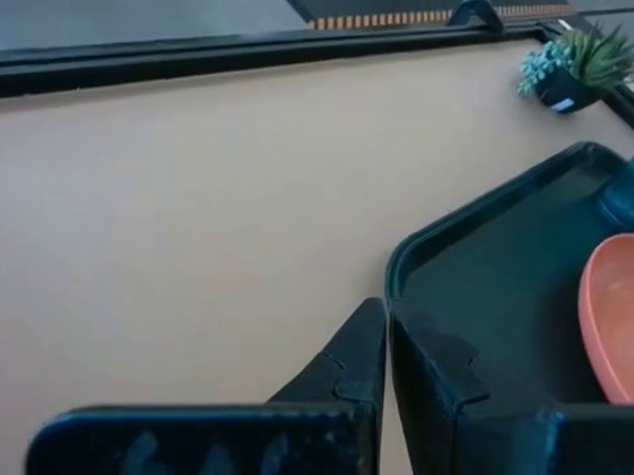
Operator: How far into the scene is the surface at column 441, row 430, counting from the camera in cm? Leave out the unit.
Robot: 6.4
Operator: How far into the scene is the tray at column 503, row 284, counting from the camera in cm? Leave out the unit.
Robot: 37.7
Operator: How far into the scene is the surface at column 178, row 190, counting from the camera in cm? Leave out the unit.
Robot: 32.7
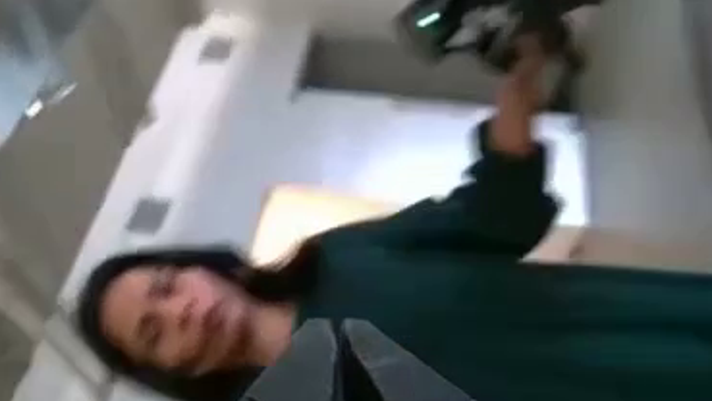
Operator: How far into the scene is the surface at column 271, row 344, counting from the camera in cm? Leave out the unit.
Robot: 63.6
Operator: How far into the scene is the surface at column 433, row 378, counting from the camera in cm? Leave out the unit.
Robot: 8.2
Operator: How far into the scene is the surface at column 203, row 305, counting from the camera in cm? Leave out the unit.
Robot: 61.2
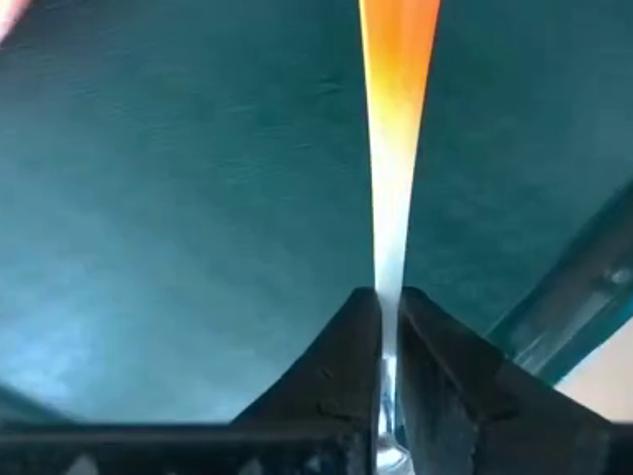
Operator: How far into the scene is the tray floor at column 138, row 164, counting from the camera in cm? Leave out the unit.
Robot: 18.9
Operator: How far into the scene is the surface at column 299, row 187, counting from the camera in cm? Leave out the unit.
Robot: 18.7
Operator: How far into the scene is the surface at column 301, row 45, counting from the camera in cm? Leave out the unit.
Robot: 16.5
